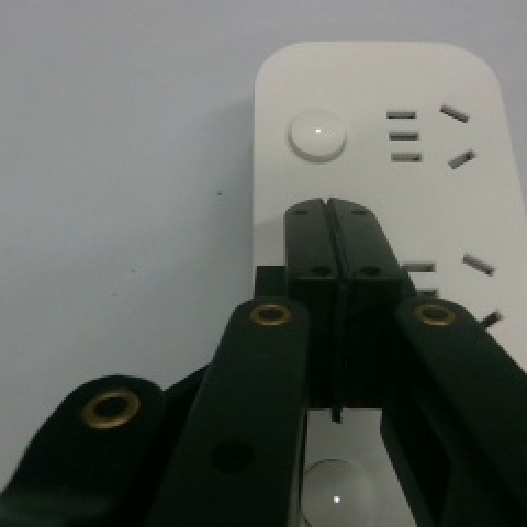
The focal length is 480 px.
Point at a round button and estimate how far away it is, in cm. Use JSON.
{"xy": [317, 126], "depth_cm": 12.6}
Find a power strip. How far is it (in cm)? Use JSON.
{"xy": [380, 130], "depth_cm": 12.8}
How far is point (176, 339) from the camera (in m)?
0.139
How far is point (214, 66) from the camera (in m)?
0.173
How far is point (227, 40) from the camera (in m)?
0.178
